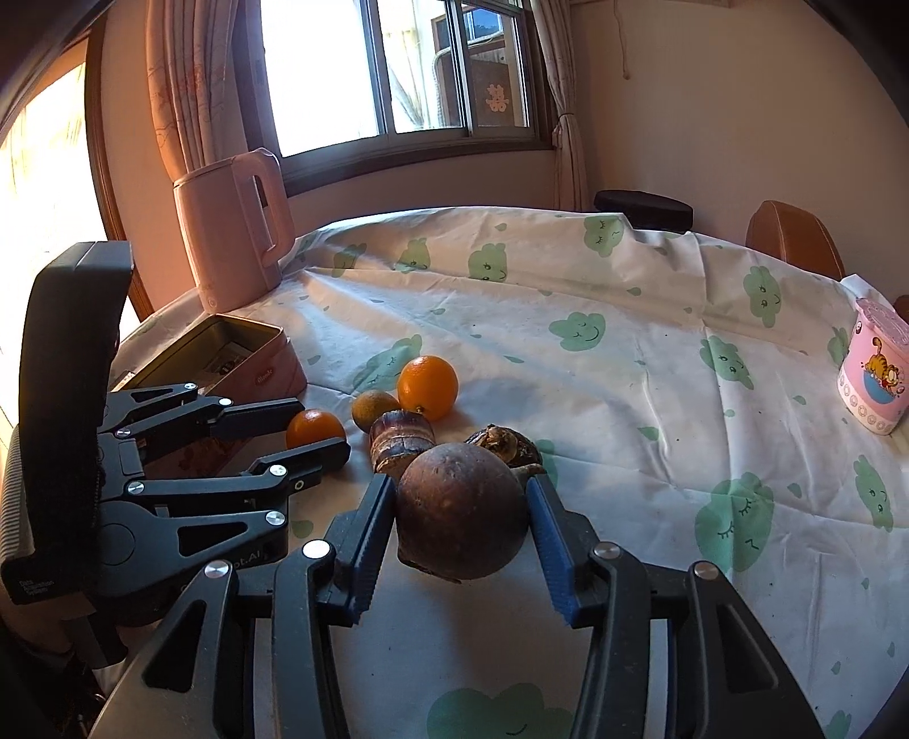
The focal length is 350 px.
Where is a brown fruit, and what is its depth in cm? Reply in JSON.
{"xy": [462, 517], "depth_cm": 9.7}
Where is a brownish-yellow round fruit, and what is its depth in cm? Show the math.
Location: (367, 406)
Edges: (353, 421), (389, 394)
Apparent size = √((389 - 353)² + (421 - 394)²) = 45 px
Real size ≈ 2.6 cm
Depth = focal length × real size / apparent size = 350 × 2.6 / 45 = 20.2 cm
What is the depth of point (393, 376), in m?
0.240
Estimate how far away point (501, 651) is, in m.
0.104
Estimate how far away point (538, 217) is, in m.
0.334
